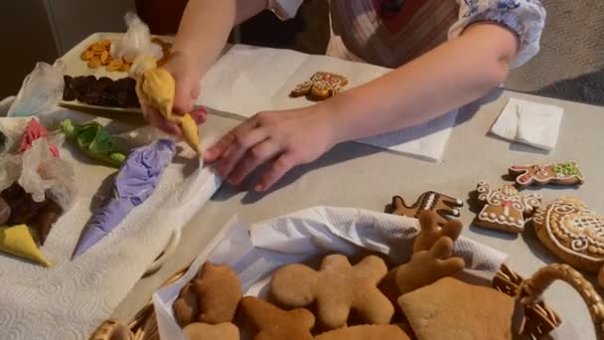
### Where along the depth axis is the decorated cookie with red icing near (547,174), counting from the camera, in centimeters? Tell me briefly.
Measured from the camera, the decorated cookie with red icing near (547,174) is 112.1 cm away.

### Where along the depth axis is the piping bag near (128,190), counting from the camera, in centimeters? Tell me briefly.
Measured from the camera, the piping bag near (128,190) is 109.7 cm away.

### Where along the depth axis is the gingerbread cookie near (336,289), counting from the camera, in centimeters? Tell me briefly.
Measured from the camera, the gingerbread cookie near (336,289) is 99.3 cm away.

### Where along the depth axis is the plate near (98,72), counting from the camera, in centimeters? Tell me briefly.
Measured from the camera, the plate near (98,72) is 136.4 cm away.

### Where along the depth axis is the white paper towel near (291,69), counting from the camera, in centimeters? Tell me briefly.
Measured from the camera, the white paper towel near (291,69) is 136.3 cm away.

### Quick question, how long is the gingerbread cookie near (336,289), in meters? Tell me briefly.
In real life, the gingerbread cookie near (336,289) is about 0.133 m long.

